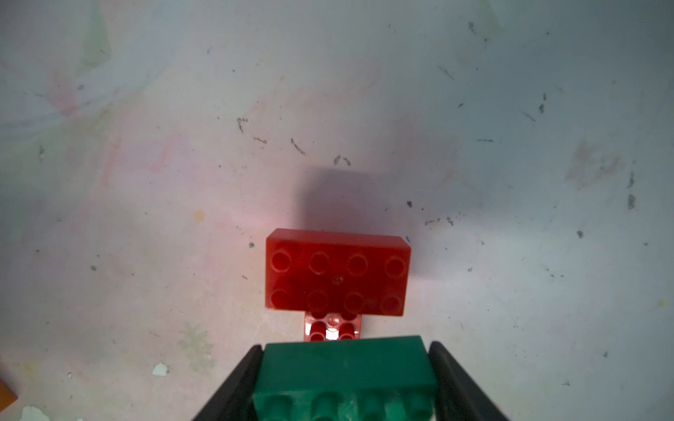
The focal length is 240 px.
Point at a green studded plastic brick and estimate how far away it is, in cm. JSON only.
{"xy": [363, 379], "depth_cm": 7.4}
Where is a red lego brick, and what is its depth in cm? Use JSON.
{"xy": [331, 272], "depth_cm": 10.5}
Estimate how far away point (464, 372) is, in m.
0.076
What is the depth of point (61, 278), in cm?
14.3
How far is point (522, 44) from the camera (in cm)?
12.1
